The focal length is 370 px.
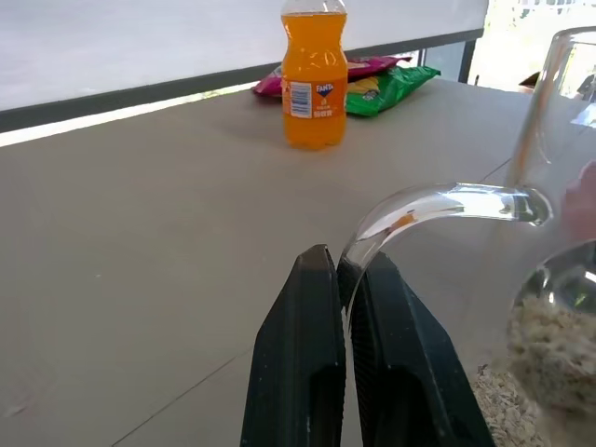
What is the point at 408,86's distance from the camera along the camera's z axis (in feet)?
1.66

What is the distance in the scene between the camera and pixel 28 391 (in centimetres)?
15.5

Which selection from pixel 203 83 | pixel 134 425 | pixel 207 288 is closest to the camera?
pixel 134 425

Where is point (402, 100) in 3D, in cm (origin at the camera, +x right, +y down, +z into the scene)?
(14.9, -17.7, 51.9)

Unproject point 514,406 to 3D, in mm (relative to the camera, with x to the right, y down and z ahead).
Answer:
(67, 57, 113)

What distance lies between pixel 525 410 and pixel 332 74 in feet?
0.98

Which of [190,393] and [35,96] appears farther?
[35,96]

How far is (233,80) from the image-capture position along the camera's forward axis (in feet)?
2.54

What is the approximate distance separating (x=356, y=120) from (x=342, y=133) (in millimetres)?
81

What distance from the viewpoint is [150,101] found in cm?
67.7

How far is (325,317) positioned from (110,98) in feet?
2.25

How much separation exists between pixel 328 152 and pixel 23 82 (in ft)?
1.59

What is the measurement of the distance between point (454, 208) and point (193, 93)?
741 millimetres

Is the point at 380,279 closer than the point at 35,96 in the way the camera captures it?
Yes

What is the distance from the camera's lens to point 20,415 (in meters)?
0.15

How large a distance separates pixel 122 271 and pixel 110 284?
0.01m

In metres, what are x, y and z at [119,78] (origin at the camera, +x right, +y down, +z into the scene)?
(-0.306, -0.252, 0.624)

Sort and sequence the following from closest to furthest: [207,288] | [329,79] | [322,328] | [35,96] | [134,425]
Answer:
[322,328] < [134,425] < [207,288] < [329,79] < [35,96]

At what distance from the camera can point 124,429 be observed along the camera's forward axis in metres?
0.14

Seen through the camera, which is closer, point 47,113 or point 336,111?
point 336,111

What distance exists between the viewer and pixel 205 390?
6.03 inches

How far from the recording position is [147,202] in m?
0.29

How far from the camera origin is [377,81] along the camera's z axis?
479mm
